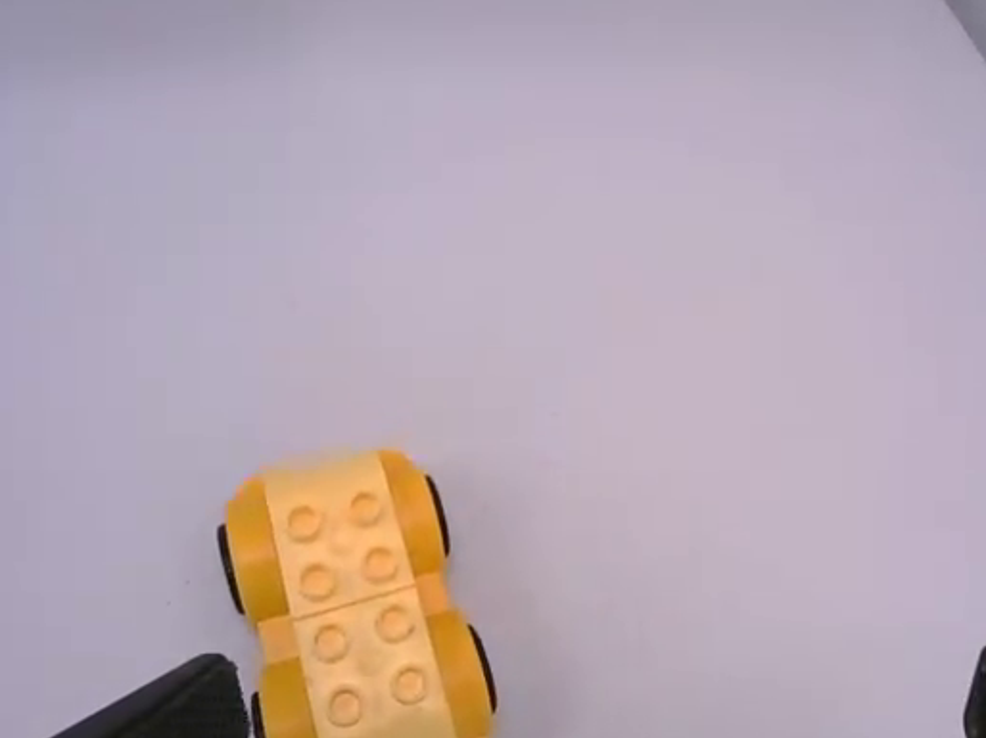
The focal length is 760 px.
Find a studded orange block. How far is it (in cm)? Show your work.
Location: (373, 704)
Edge pixels: (263, 652), (459, 613)
Size in the image = √((459 − 263)² + (652 − 613)²) = 200 px
True size ≈ 5.2 cm
Distance from the camera = focal length × true size ÷ size in the image = 760 × 5.2 ÷ 200 = 19.8 cm
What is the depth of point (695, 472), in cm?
27.9
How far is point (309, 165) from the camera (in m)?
0.29
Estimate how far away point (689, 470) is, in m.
0.28
